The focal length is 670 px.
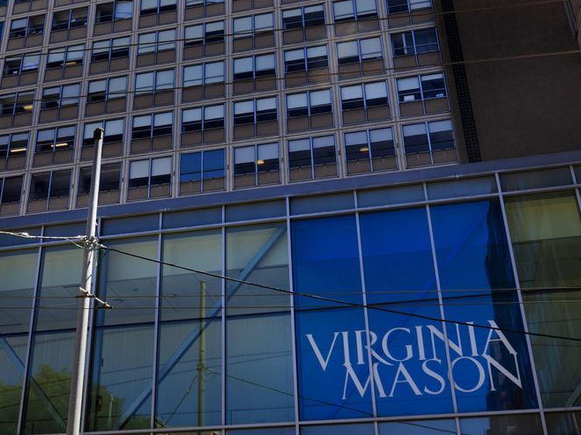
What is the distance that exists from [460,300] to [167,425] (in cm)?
732

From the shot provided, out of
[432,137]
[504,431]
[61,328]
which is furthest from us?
[432,137]

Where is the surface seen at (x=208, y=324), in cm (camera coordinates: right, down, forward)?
(-199, 259, 1629)

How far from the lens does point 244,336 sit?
1603cm

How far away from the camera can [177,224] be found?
17.7m

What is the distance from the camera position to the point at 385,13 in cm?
4446

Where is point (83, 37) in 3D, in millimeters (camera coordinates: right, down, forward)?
(-14789, -12868, 48022)

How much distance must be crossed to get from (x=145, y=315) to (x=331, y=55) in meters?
31.2

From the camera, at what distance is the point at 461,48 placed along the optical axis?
44.9m

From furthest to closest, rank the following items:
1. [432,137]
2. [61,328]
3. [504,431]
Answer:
[432,137] → [61,328] → [504,431]

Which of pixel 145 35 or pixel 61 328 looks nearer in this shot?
pixel 61 328

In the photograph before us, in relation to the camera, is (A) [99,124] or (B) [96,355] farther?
(A) [99,124]

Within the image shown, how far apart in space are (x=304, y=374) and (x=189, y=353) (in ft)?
9.30

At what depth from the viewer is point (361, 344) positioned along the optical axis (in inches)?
607

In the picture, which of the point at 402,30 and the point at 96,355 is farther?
the point at 402,30

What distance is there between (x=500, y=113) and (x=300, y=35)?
551 inches

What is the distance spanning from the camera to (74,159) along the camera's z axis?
4428 cm

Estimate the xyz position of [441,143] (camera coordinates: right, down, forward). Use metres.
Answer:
(9.02, -4.46, 40.42)

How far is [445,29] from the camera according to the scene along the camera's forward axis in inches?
1783

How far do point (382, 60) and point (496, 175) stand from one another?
2822cm

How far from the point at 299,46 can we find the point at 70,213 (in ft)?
97.2

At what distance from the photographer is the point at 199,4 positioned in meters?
47.4

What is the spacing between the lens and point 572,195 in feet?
53.2
